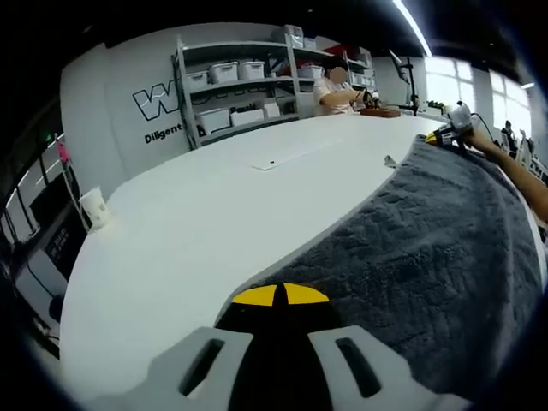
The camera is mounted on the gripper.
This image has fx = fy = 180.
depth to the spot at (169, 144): 206 cm.
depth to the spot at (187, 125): 204 cm.
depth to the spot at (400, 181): 22 cm.
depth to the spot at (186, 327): 10 cm.
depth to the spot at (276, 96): 272 cm.
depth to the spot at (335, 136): 52 cm.
